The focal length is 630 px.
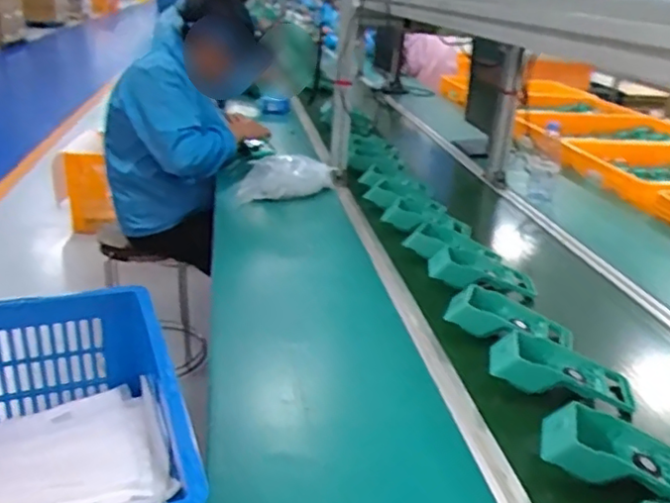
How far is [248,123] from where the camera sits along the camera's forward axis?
1905 millimetres

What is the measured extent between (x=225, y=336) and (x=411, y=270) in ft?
1.308

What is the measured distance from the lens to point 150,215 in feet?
6.733

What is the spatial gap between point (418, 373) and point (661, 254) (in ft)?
3.403

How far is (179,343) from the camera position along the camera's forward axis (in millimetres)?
2461

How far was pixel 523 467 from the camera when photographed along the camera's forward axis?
792 millimetres

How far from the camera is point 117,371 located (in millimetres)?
1034

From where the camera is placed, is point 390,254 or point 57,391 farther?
point 390,254

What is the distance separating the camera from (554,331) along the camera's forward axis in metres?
1.028

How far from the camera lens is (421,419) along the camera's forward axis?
81.3cm

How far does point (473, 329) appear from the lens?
1010 millimetres

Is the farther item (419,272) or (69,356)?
(419,272)

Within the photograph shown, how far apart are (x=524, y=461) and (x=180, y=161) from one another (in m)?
1.323

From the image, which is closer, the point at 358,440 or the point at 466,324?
the point at 358,440

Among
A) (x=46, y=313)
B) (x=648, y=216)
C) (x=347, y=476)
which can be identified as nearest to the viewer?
(x=347, y=476)

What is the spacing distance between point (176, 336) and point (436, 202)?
1.345 metres

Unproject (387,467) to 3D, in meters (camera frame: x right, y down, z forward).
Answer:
(0.064, 0.267, 0.779)

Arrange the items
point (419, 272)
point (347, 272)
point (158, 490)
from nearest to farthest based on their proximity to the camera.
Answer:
point (158, 490)
point (347, 272)
point (419, 272)

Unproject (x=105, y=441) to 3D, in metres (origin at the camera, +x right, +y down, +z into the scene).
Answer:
(-0.287, 0.237, 0.790)

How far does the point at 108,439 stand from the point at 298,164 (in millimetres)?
913

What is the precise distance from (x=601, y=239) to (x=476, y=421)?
1.116 meters

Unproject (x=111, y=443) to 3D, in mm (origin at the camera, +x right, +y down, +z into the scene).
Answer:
(-275, 236, 778)

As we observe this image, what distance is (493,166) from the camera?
1849 mm
